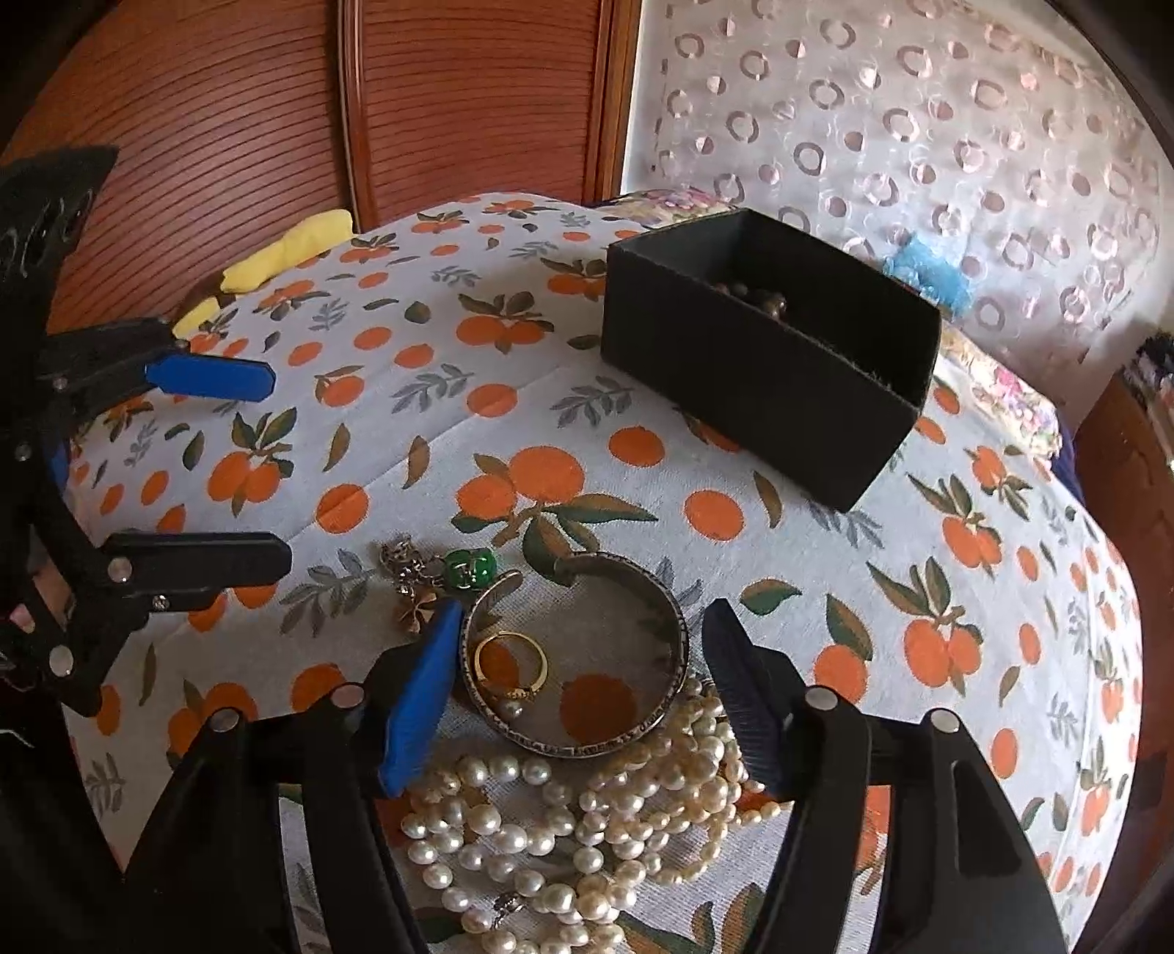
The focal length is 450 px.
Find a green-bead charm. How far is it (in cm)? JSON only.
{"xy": [470, 569], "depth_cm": 13.0}
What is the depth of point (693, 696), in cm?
10.6
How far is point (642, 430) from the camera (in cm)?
17.4
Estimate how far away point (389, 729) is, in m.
0.068
